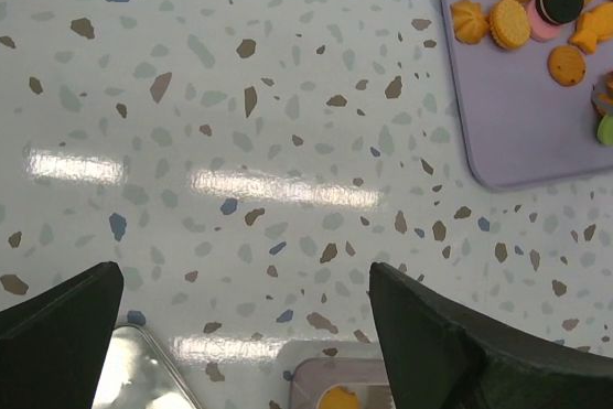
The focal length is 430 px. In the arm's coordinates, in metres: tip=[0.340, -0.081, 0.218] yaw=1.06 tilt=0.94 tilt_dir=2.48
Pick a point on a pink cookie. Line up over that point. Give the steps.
Pink cookie: pixel (542, 31)
Going straight down, the gripper lands at: (200, 249)
Gap right in the image: about 0.334 m
Gap up in the image: about 0.216 m
Image right, in the arm's axes = (cos(yaw), sin(yaw)) = (cos(1.06), sin(1.06)) = (0.489, 0.872)
Image up, in the arm's axes = (-sin(yaw), cos(yaw)) = (-0.872, 0.489)
Move = gap right * image right + gap up * image up = 0.334 * (0.489, 0.872) + 0.216 * (-0.872, 0.489) = (-0.025, 0.397) m
Goal = tip + move = (0.340, -0.081) + (-0.025, 0.397) = (0.315, 0.316) m
Length of the move = sqrt((-0.025)^2 + 0.397^2) = 0.398 m
Already lined up (within 0.02 m)? 0.398 >= 0.02, so no
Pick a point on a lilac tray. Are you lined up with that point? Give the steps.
Lilac tray: pixel (528, 125)
Going straight down, the gripper lands at: (200, 249)
Gap right in the image: about 0.322 m
Gap up in the image: about 0.122 m
Image right, in the arm's axes = (cos(yaw), sin(yaw)) = (cos(1.06), sin(1.06)) = (0.489, 0.872)
Image up, in the arm's axes = (-sin(yaw), cos(yaw)) = (-0.872, 0.489)
Move = gap right * image right + gap up * image up = 0.322 * (0.489, 0.872) + 0.122 * (-0.872, 0.489) = (0.051, 0.340) m
Goal = tip + move = (0.340, -0.081) + (0.051, 0.340) = (0.391, 0.259) m
Length of the move = sqrt(0.051^2 + 0.340^2) = 0.344 m
Lined up (within 0.02 m)? 0.344 >= 0.02, so no
